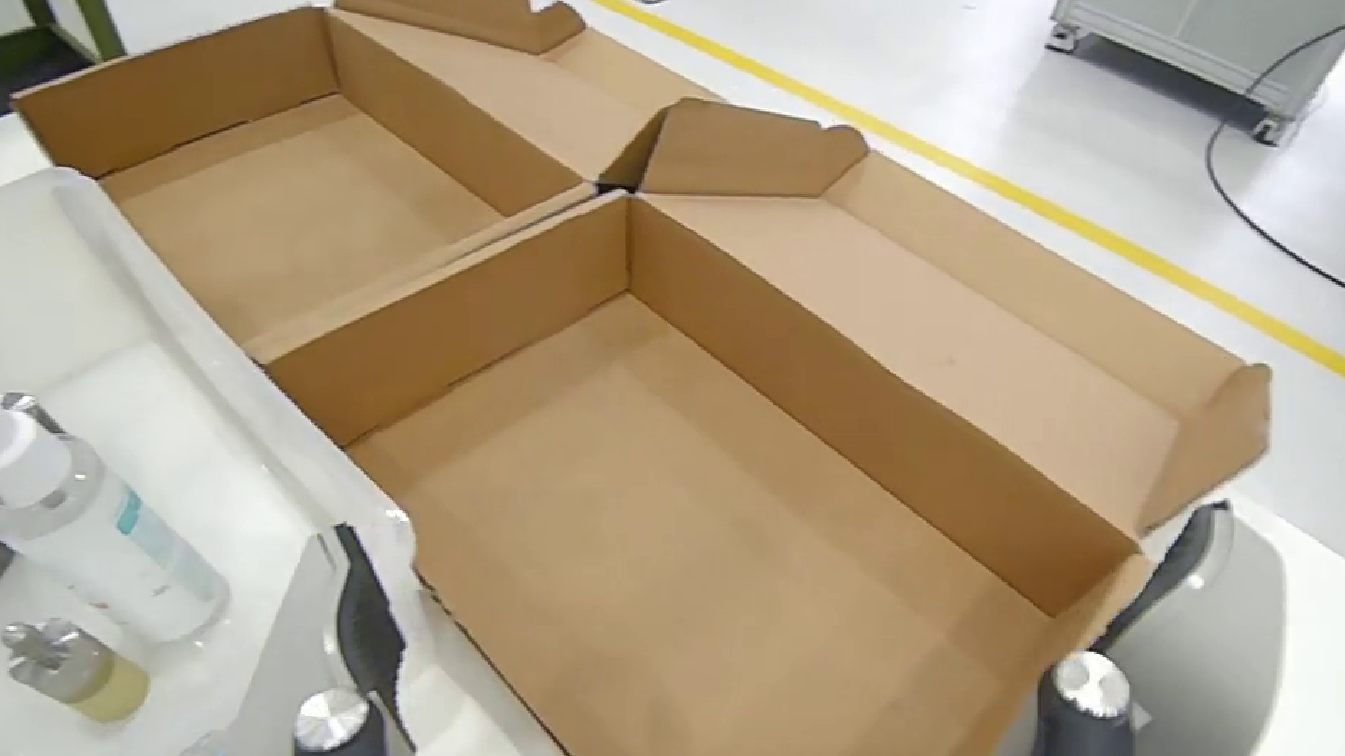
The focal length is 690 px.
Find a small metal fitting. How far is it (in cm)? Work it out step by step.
Location: (77, 668)
Opposite edges: (5, 631), (142, 705)
Span in pixels = sqrt((142 - 5)^2 + (705 - 631)^2) = 156 px
Actual span: about 5.7 cm
Depth = focal length * actual span / span in pixels = 690 * 5.7 / 156 = 25.2 cm
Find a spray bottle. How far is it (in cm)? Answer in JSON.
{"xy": [105, 543], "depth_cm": 23.5}
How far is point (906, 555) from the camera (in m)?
0.35
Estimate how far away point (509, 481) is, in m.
0.35
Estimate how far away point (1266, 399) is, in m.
0.34
